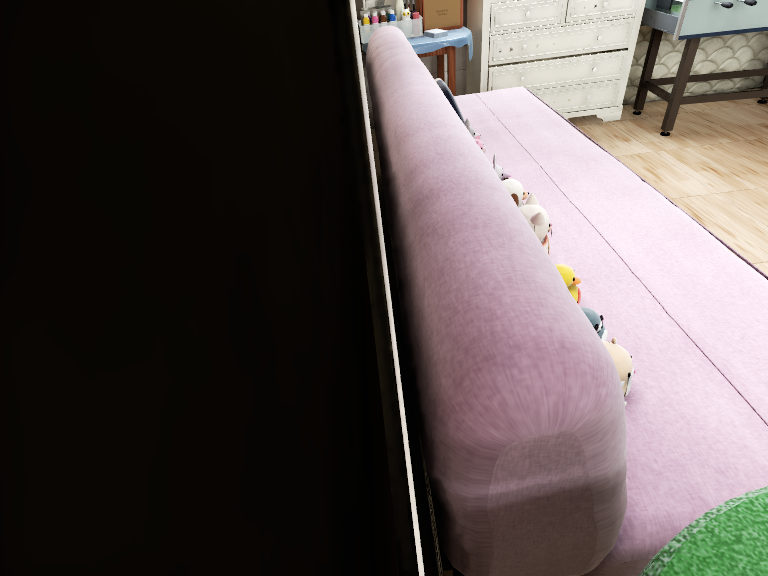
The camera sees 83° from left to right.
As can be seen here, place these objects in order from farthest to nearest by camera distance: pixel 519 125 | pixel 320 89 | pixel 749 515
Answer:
pixel 519 125, pixel 320 89, pixel 749 515

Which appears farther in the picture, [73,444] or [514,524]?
[514,524]

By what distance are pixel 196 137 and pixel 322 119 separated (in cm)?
88.2

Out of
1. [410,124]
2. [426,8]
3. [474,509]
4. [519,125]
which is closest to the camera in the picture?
[474,509]

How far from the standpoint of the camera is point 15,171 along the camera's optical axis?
145 millimetres

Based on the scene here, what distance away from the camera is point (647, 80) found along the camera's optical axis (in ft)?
10.477

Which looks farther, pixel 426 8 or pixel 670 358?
pixel 426 8

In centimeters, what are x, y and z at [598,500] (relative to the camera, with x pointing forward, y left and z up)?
(56.7, -28.1, -27.9)

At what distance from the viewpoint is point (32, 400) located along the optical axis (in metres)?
0.141

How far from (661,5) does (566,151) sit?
196.8 centimetres

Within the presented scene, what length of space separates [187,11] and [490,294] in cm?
40.7

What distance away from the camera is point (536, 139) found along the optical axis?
200.6 centimetres

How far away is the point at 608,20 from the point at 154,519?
3.680m

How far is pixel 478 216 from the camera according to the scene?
0.672 meters

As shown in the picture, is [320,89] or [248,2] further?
[320,89]

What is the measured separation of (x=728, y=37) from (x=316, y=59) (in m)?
3.723

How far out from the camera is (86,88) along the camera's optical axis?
0.615 feet

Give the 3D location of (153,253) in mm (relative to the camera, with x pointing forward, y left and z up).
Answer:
(225, 120, 18)

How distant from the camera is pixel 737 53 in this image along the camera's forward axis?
3.341m

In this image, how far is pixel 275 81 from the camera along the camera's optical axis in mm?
586

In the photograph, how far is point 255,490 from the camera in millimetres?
329

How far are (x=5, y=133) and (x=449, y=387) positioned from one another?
0.431 metres

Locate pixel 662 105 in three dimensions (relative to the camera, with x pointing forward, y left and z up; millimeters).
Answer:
(3450, -2223, 1457)
